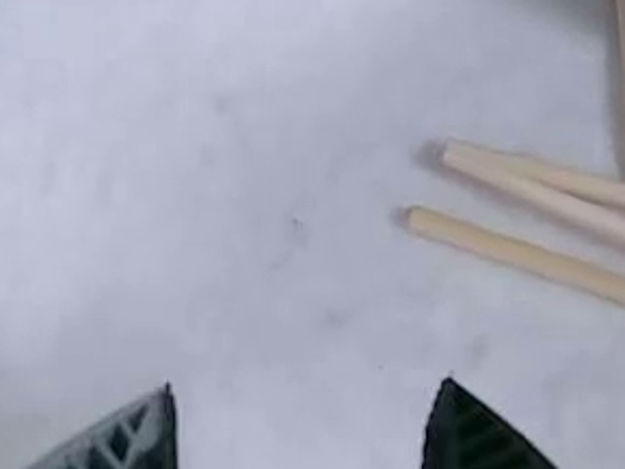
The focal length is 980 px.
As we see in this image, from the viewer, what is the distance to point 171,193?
195 mm

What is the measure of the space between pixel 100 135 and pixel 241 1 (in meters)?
0.041

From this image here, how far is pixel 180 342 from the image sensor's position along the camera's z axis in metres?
0.188

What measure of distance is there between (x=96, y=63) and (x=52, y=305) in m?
0.052

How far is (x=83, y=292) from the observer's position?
0.620 feet

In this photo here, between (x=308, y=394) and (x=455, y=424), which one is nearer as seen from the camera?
(x=455, y=424)

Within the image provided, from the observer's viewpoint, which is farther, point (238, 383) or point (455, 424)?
point (238, 383)

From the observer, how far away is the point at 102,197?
194mm

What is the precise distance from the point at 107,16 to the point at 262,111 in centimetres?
3.9

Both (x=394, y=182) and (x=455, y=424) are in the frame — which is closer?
(x=455, y=424)

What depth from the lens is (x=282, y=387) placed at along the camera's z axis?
18.7 centimetres

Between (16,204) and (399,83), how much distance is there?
8.2cm

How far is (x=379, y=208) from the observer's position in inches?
7.76

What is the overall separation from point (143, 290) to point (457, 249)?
2.43 inches

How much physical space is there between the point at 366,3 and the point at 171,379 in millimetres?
88

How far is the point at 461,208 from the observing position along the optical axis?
198 millimetres

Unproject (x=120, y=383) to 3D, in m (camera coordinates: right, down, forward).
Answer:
(-0.037, 0.028, 0.185)

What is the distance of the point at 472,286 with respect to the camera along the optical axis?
0.194m

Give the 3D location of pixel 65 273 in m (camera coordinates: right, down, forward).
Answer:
(-0.048, 0.008, 0.189)

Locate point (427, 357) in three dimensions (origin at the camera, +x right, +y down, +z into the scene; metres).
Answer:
(0.022, 0.023, 0.190)

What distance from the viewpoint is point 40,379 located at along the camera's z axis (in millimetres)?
184
